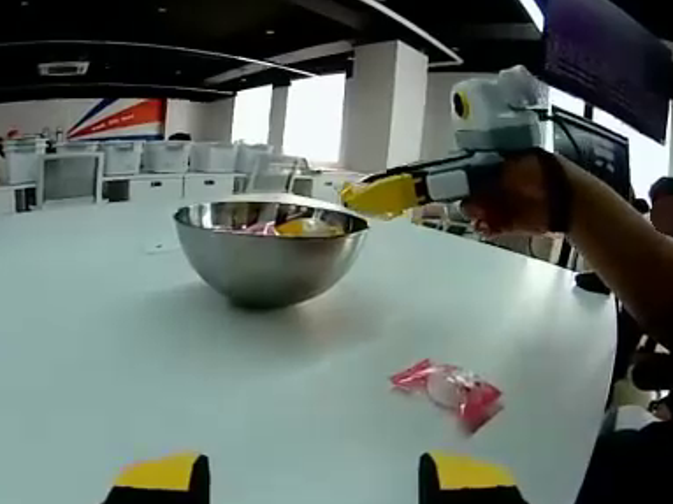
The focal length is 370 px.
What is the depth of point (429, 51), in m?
4.180
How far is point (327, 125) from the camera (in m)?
5.363
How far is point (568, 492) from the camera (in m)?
0.152
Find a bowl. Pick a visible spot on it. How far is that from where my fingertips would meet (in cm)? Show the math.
Where the fingertips would meet: at (307, 423), depth ≈ 12.4 cm
Bowl: at (264, 273), depth ≈ 30.5 cm
Ahead = object depth − fingertip depth = 30.5 − 12.4 = 18.1 cm
Right of the fingertips ≈ -3.9 cm
Down from the fingertips ≈ -5.7 cm
Distance = √(ahead² + right² + down²) = √(18.1² + (-3.9)² + (-5.7)²) = 19.4 cm
